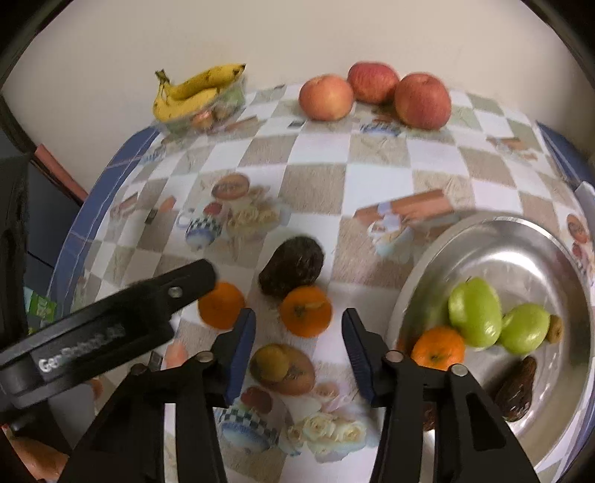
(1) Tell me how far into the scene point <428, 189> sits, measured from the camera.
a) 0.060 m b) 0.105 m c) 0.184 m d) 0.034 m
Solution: c)
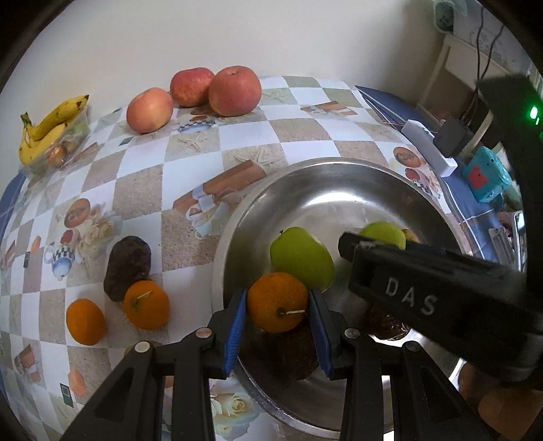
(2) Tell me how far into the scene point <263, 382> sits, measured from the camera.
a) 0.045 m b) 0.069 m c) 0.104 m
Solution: c)
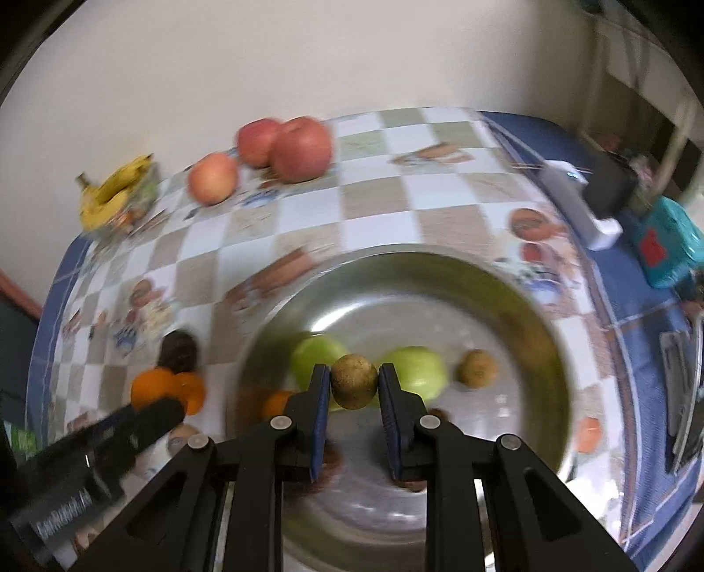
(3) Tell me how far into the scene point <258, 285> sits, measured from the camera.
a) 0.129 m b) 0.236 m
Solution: b)
